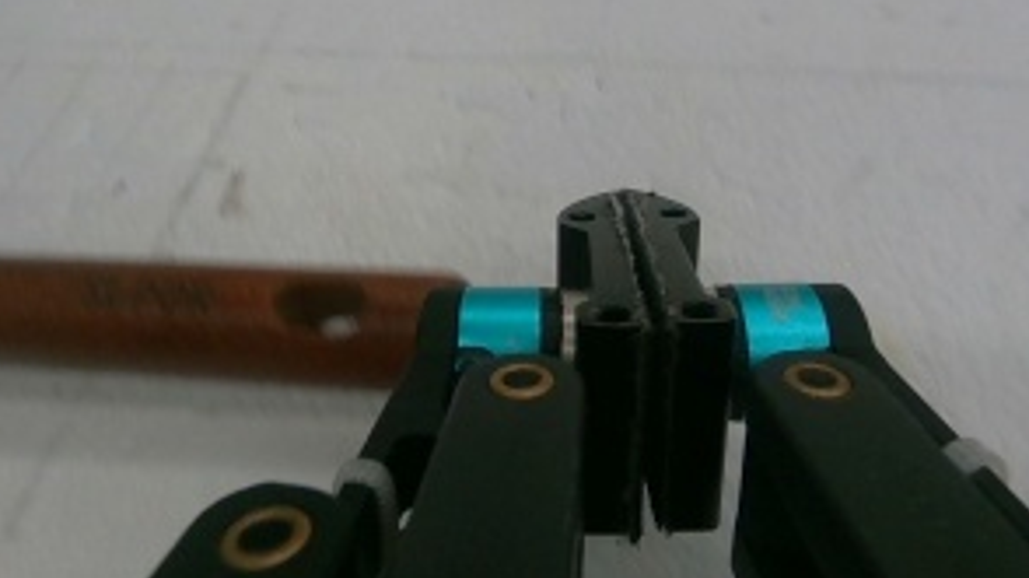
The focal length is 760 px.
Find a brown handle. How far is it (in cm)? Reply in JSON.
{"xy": [292, 327], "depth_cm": 10.0}
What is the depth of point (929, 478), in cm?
5.7
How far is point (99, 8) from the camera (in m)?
0.18
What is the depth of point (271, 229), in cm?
14.1
